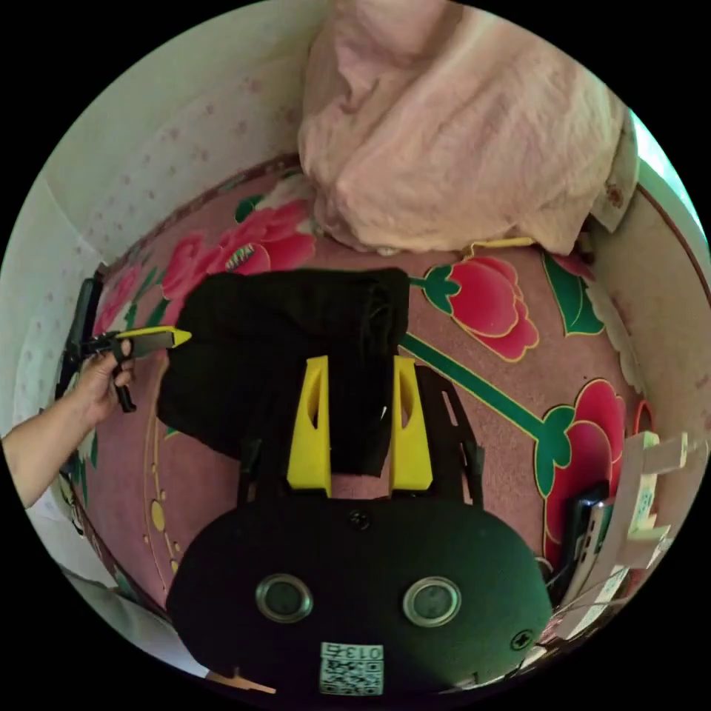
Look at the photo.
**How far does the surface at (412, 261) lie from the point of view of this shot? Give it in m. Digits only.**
0.350

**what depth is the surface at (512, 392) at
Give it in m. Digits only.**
0.235

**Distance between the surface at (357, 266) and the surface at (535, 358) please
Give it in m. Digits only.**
0.345

